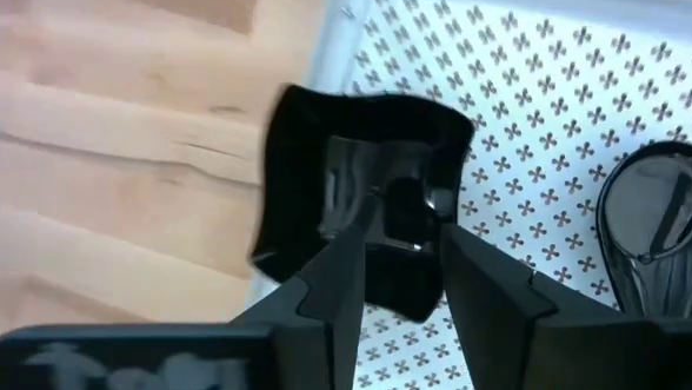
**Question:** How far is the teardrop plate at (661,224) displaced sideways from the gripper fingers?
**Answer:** Right: 10.4 cm.

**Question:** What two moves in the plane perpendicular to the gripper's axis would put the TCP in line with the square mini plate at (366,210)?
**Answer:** Left: 1.5 cm and down: 2.2 cm.

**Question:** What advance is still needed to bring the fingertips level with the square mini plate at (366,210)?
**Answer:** 7.1 cm.

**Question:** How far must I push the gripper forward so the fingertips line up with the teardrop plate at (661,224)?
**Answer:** 4.0 cm.

